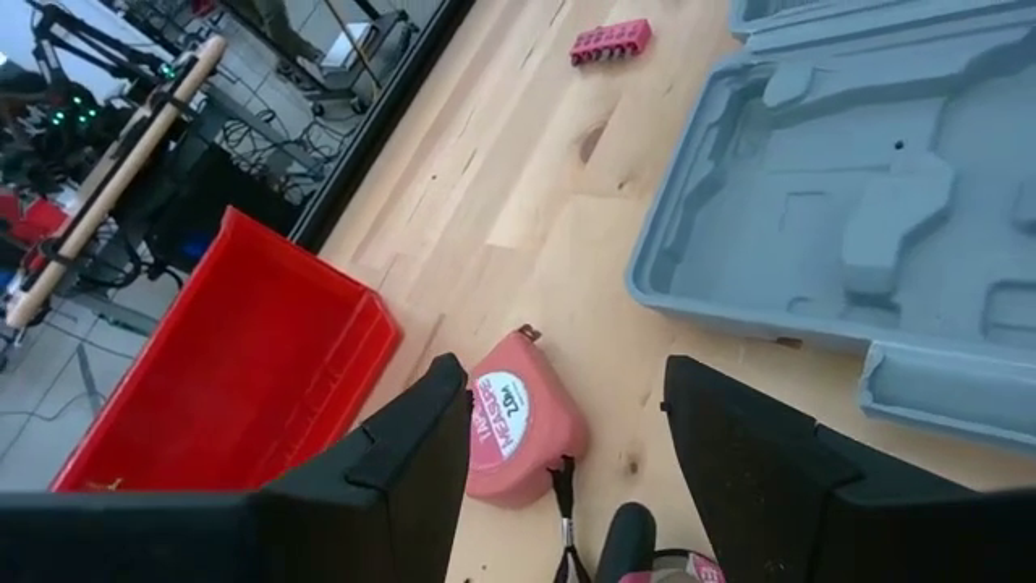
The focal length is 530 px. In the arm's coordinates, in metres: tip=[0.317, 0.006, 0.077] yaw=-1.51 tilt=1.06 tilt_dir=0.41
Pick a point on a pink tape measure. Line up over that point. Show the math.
Pink tape measure: pixel (518, 429)
Going straight down, the gripper lands at: (688, 482)
Error right in the image ≈ -0.057 m
Error up in the image ≈ 0.024 m
Image right, in the arm's axes = (cos(yaw), sin(yaw)) = (cos(-1.51), sin(-1.51)) = (0.061, -0.998)
Image up, in the arm's axes = (-sin(yaw), cos(yaw)) = (0.998, 0.061)
Move = error right · image right + error up · image up = -0.057 · (0.061, -0.998) + 0.024 · (0.998, 0.061) = (0.020, 0.058) m
Target = tip + move = (0.317, 0.006) + (0.020, 0.058) = (0.337, 0.064) m
Distance to move = √(0.020² + 0.058²) = 0.061 m
Lined up before the move (within 0.02 m)? 0.061 ≥ 0.02, so no
